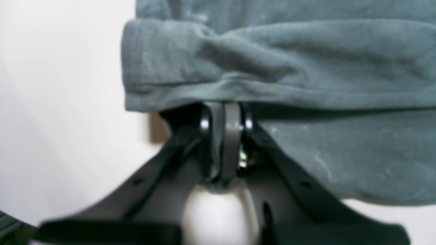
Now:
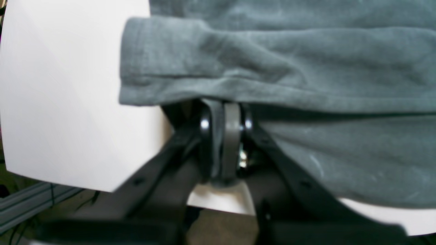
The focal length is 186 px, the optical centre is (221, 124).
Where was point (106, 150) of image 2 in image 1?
[66, 183]
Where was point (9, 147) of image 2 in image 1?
out of view
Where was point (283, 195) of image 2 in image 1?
on the gripper
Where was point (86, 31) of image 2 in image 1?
[42, 45]
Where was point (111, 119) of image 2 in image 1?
[72, 148]
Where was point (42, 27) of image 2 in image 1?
out of view
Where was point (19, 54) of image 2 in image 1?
out of view
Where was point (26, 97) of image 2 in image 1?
out of view
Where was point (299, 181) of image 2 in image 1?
on the gripper
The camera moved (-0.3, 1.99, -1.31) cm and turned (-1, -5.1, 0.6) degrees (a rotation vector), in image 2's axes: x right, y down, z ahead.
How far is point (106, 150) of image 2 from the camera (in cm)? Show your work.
Same point in image 1: (66, 183)
Lens distortion: small
Corrected for the turn = (66, 183) rotated by (1, 5.1, -0.6) degrees = (93, 177)
Shift in y = 177 − 150 = 27 px
Pixels from centre = 177 − 124 = 53 px
Depth = (focal length × move down − pixels from centre × move ahead) ÷ shift = (186 × 1.99 − 53 × (-1.31)) ÷ 27 = (370.14 − (-69.43)) ÷ 27 = 439.57 ÷ 27 = 16.3 cm
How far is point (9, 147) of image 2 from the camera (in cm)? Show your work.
Same point in image 1: out of view, so can't triangulate
Estimated depth ≈ 18.6 cm
